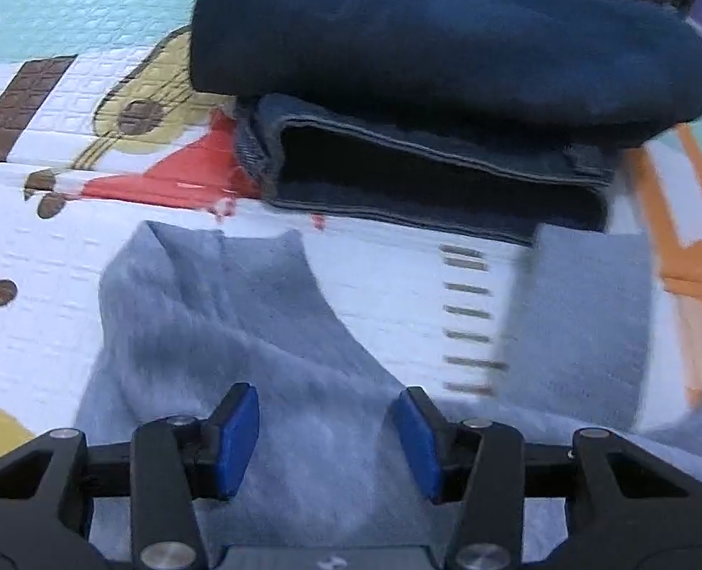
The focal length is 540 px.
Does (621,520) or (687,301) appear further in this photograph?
(687,301)

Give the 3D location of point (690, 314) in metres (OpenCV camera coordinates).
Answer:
(0.176, 0.016, 0.239)

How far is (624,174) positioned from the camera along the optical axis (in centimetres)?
30.2

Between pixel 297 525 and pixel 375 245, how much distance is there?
0.13m

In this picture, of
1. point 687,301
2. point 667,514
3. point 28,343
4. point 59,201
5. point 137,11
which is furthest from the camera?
point 137,11

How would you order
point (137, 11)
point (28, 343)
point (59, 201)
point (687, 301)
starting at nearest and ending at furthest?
point (28, 343) < point (59, 201) < point (687, 301) < point (137, 11)

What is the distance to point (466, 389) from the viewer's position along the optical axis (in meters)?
0.20

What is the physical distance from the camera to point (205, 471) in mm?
92

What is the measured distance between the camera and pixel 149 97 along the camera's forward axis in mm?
268

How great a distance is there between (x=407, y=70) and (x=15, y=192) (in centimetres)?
18.4

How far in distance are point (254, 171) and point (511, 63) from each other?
12.4 centimetres

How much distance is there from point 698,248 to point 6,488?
346 mm

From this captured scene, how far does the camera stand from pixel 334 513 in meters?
0.14

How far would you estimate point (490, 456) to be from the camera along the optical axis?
0.09 metres

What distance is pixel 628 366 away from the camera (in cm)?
16.4

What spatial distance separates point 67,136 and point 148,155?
1.97 inches

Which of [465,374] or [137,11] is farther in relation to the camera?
[137,11]

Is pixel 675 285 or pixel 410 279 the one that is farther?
pixel 675 285

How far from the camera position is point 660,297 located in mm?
241

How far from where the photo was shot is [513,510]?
0.234 feet

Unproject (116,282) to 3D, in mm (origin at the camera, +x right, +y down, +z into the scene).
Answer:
(-72, 0, 155)

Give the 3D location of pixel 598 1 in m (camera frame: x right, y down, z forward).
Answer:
(0.155, -0.173, 0.274)

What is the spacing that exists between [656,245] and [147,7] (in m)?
0.36
